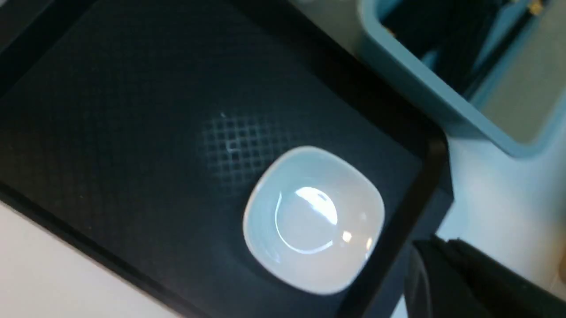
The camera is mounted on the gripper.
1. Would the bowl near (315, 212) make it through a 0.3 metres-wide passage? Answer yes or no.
yes
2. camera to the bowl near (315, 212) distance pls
40.4 centimetres
